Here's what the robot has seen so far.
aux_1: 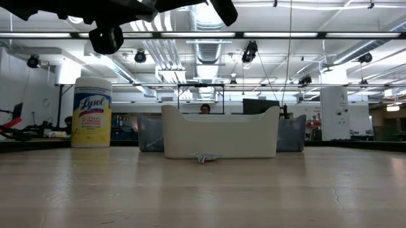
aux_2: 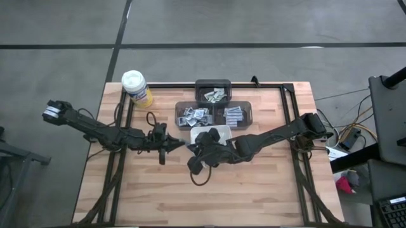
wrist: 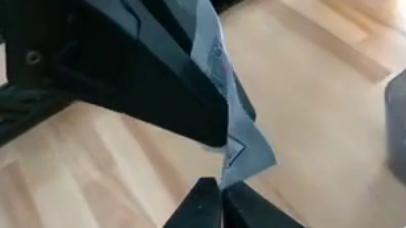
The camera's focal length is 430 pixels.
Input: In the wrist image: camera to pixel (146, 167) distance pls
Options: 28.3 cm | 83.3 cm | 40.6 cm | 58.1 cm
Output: 40.6 cm
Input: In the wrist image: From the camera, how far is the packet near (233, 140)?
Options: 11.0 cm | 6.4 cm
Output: 11.0 cm
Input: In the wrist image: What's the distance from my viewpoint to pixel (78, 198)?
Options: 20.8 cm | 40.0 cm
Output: 40.0 cm
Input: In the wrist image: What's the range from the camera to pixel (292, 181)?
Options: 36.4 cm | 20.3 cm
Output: 36.4 cm
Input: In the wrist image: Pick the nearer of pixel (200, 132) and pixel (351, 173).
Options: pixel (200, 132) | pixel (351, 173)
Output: pixel (200, 132)
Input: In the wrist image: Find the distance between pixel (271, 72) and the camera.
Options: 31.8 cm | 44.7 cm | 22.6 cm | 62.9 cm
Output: 44.7 cm
